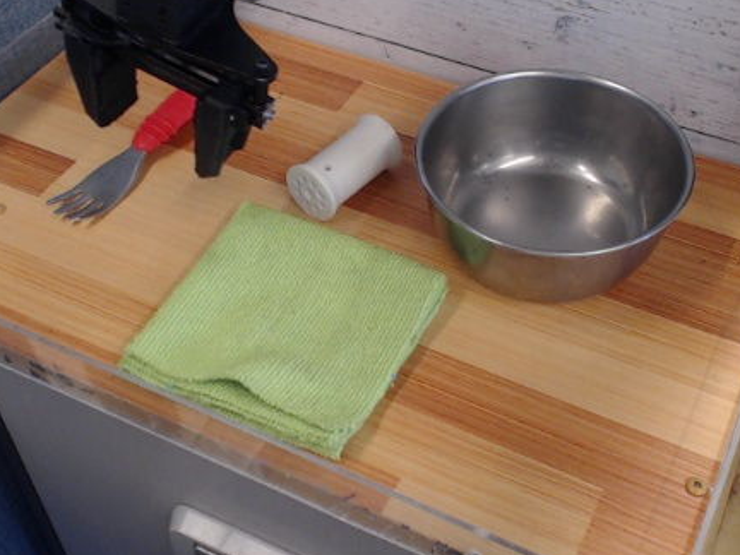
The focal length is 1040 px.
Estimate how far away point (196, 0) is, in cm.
39.8
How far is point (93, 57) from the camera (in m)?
0.427
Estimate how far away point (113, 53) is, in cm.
43.3
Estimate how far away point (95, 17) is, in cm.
42.2
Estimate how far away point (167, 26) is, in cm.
39.5
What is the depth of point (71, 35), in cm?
42.1
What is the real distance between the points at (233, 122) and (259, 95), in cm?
1.7
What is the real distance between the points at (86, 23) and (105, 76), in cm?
2.7
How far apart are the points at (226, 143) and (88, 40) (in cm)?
6.9
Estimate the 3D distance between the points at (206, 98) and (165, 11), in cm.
3.9
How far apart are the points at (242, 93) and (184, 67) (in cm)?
2.8
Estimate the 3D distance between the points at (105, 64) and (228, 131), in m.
0.065
